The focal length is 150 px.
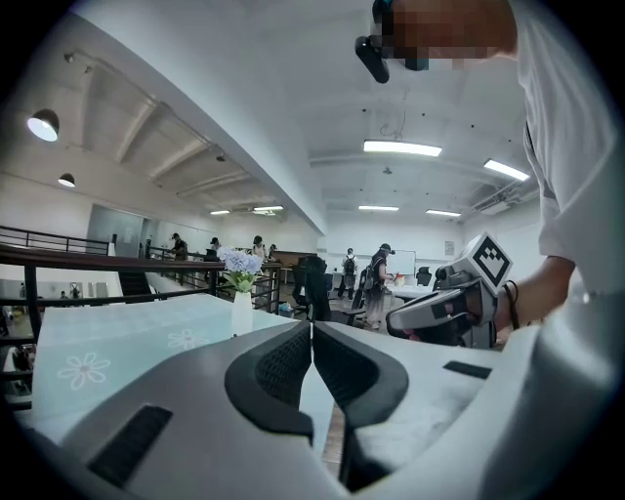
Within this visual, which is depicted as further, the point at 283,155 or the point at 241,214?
the point at 241,214

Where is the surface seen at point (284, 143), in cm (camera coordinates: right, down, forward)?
(-48.4, -181.8, 217.5)

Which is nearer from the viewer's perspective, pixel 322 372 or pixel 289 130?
pixel 322 372

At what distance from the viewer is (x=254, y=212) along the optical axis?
5.757 m

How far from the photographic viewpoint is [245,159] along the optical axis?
1.535 m

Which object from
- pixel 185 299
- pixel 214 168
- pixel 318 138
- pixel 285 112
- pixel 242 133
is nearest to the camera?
pixel 185 299

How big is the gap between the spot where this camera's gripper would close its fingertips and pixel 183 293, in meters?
1.366

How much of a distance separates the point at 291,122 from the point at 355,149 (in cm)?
155.2

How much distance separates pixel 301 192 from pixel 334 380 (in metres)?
3.337

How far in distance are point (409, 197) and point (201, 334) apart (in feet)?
19.335

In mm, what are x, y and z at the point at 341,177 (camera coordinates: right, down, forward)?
(806, -2068, 3930)

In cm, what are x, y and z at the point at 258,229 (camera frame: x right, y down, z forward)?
(-228.8, -85.6, 592.0)

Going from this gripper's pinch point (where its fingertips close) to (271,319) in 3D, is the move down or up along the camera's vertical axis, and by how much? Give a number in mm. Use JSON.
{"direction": "down", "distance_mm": 347}

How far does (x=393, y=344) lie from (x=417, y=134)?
12.516 ft

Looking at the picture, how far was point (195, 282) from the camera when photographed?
333.3 centimetres

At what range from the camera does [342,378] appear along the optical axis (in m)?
0.072

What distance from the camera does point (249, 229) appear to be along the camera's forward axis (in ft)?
19.484

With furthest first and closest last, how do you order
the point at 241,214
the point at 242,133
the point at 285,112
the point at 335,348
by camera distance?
the point at 241,214
the point at 285,112
the point at 242,133
the point at 335,348

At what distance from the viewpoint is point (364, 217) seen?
568.7 centimetres

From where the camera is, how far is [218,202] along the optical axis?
5.672 m

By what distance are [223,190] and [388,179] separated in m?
5.630

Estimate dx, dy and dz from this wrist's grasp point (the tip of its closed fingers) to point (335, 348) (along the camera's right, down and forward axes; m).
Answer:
(0.006, 0.008, -0.029)

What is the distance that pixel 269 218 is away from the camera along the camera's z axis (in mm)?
5944

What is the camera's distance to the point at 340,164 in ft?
11.149

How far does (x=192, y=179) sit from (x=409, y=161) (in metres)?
6.582

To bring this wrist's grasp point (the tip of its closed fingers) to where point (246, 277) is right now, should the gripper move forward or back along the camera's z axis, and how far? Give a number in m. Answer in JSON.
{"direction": "forward", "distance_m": 0.340}

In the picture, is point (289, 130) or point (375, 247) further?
point (375, 247)
